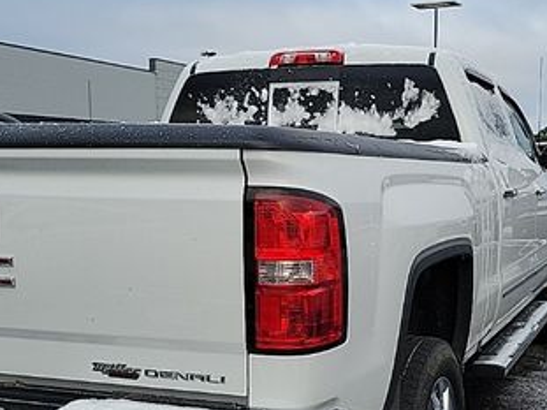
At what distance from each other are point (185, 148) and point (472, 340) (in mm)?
2059

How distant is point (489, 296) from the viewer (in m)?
4.01

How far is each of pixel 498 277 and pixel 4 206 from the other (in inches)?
98.6

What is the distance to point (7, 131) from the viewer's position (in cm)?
249

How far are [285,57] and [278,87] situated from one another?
0.16 meters

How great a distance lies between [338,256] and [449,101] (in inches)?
86.8

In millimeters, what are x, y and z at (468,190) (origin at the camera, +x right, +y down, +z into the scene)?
(788, -58, 3517)

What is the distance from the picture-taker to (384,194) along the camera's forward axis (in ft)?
8.36

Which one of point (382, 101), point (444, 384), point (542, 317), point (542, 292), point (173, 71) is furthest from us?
point (173, 71)

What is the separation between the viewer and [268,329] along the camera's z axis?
221cm

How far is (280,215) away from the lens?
2198 millimetres

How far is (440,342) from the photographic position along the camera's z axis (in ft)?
10.2

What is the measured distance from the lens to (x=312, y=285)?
2.22 metres

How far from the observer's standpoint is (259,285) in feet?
7.27

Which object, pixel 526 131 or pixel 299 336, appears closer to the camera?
pixel 299 336

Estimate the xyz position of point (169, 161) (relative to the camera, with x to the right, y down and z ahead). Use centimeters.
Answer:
(-26, -11, 227)

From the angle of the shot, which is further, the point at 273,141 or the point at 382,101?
the point at 382,101

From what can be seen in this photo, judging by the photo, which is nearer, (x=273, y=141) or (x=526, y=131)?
(x=273, y=141)

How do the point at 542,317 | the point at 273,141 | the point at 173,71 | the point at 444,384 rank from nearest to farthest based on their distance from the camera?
the point at 273,141
the point at 444,384
the point at 542,317
the point at 173,71

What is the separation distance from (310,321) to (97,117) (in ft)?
113

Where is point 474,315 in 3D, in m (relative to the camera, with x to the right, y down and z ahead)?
(0.85, 0.47, 3.68)

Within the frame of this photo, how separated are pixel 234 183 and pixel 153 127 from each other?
10.8 inches

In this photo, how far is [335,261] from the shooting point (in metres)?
2.25
